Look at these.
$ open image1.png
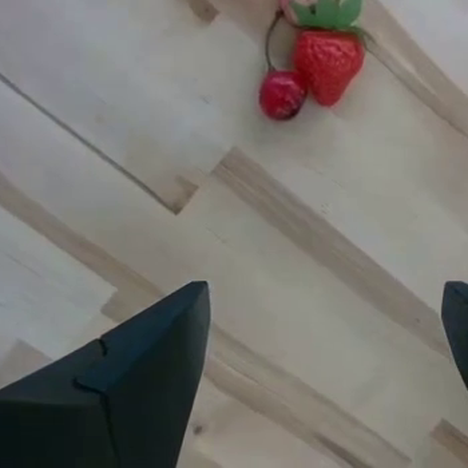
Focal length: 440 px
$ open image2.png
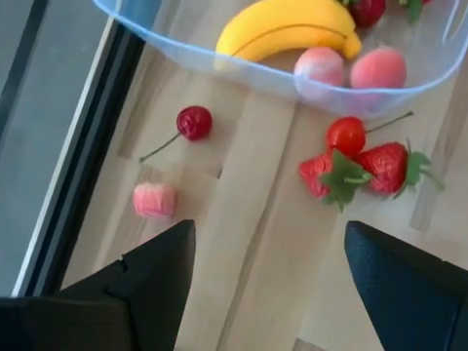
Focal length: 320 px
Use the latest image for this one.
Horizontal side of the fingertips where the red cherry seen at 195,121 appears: left
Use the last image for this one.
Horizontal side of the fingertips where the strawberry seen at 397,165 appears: right
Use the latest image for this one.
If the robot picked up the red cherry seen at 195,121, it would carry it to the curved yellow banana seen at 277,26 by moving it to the right in the frame.
